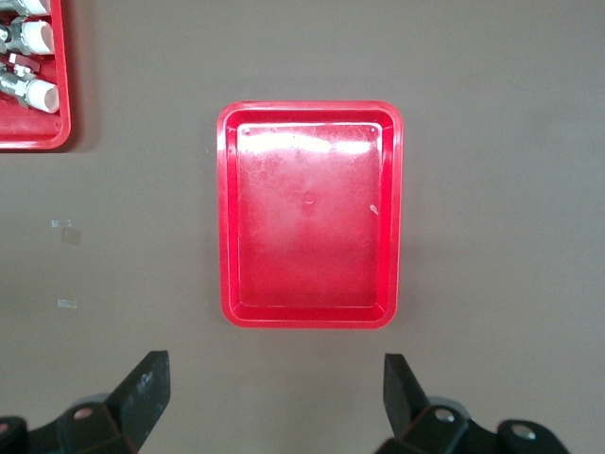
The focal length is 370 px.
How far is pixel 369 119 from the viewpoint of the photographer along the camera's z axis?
1.754 feet

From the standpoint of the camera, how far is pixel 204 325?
0.592m

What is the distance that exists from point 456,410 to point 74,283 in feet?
2.101

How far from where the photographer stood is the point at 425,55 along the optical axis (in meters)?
0.530

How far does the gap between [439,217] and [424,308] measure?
147mm

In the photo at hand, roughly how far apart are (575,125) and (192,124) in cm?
57.1

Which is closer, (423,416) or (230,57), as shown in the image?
(423,416)

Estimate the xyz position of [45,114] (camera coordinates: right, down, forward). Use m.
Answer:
(-0.392, -0.172, 0.549)

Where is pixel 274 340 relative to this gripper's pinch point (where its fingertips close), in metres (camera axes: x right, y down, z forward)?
(-0.038, 0.122, 0.428)

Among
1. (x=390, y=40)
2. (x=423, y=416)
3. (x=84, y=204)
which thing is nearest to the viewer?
(x=423, y=416)

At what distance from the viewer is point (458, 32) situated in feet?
1.722

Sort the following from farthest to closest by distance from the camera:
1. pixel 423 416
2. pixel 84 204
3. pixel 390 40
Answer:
1. pixel 84 204
2. pixel 390 40
3. pixel 423 416

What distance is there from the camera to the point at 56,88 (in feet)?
1.711

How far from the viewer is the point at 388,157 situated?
0.538 m

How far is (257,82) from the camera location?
541 mm

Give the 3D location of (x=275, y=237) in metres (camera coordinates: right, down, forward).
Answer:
(-0.046, 0.015, 0.569)

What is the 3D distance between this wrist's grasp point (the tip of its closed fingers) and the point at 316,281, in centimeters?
41.5

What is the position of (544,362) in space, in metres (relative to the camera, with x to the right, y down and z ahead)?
(0.387, 0.217, 0.584)

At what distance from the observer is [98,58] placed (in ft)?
1.782

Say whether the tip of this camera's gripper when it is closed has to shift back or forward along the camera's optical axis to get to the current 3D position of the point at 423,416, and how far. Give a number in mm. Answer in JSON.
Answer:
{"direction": "back", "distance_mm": 57}

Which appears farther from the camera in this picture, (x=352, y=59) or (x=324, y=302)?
(x=324, y=302)

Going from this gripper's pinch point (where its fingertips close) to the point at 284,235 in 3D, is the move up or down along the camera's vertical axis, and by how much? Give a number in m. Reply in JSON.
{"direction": "up", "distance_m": 0.050}

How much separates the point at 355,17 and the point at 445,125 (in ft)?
0.671

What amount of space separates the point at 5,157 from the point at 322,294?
0.541 metres

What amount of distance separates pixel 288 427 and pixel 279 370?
10.3cm

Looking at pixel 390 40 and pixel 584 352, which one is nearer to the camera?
pixel 390 40

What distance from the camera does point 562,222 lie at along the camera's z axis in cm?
55.6
